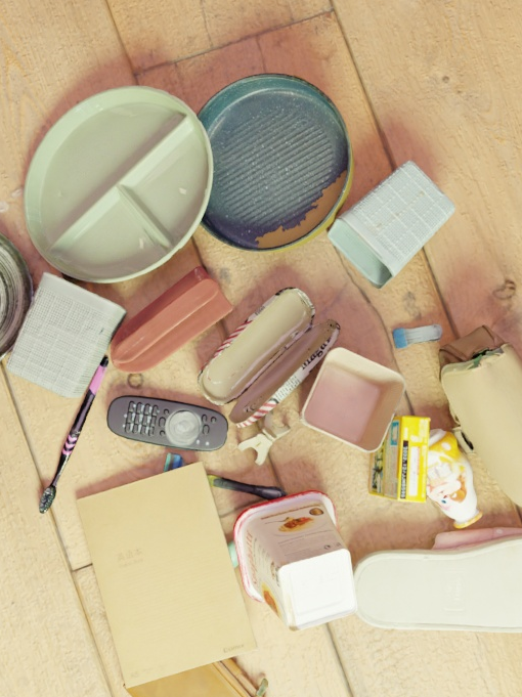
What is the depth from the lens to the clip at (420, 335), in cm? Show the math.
Opposite edges: (392, 339), (442, 331)
Real size across the view ≈ 5.9 cm
Size in pixels = √((442 − 392)² + (339 − 331)²) = 51 px
Focal length ≈ 940 px
Depth = focal length × real size / size in pixels = 940 × 5.9 / 51 = 108.7 cm
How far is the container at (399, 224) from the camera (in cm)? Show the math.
Opposite edges: (349, 262), (432, 180)
Real size across the view ≈ 13.2 cm
Size in pixels = √((432 − 349)² + (262 − 180)²) = 117 px
Depth = focal length × real size / size in pixels = 940 × 13.2 / 117 = 106.1 cm
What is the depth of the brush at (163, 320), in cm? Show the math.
Opposite edges: (113, 366), (219, 284)
Real size across the view ≈ 14.8 cm
Size in pixels = √((219 − 113)² + (366 − 284)²) = 134 px
Depth = focal length × real size / size in pixels = 940 × 14.8 / 134 = 103.8 cm
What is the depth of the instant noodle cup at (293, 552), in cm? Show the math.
Opposite edges: (272, 500), (315, 626)
Real size across the view ≈ 14.0 cm
Size in pixels = √((315 − 272)² + (626 − 500)²) = 133 px
Depth = focal length × real size / size in pixels = 940 × 14.0 / 133 = 98.9 cm
